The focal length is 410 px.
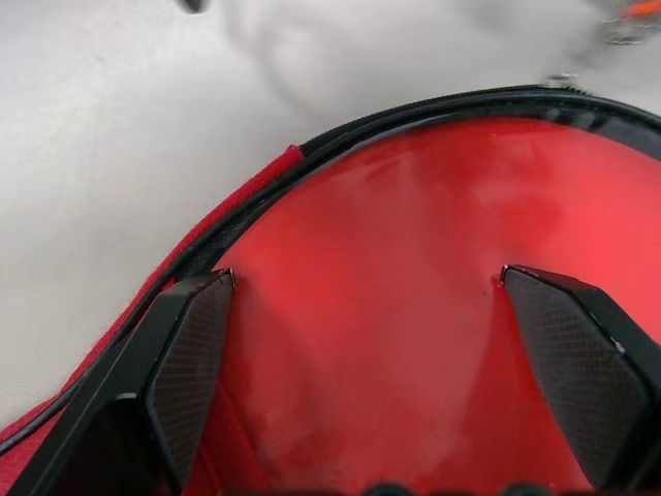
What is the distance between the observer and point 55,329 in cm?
10.7

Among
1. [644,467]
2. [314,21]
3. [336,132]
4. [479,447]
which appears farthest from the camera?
[314,21]

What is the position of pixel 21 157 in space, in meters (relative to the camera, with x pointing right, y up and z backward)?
(-0.103, 0.031, -0.135)

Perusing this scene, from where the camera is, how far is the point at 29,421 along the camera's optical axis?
9.3cm

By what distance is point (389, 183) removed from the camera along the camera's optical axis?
110 millimetres

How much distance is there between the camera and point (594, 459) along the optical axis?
0.068m

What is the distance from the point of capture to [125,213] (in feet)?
0.413

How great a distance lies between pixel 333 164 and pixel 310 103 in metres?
0.045

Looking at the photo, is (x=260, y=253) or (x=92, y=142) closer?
(x=260, y=253)

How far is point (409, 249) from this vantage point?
0.345 feet

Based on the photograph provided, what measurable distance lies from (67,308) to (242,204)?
5.7 cm

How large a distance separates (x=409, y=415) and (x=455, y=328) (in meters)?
0.024

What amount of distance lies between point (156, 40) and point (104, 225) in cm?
8.1

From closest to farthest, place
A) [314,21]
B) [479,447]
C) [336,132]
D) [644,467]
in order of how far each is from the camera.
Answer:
[644,467]
[479,447]
[336,132]
[314,21]

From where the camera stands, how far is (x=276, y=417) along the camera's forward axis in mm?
89

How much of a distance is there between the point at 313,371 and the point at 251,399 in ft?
0.049

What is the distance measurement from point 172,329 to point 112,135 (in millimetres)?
100

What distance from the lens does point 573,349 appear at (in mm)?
73

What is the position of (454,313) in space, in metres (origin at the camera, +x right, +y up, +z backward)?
(0.032, -0.016, -0.100)

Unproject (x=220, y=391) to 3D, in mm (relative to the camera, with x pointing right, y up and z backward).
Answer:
(-23, -31, -89)

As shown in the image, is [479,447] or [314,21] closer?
[479,447]

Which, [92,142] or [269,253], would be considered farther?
[92,142]

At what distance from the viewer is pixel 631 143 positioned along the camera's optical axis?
0.407 feet
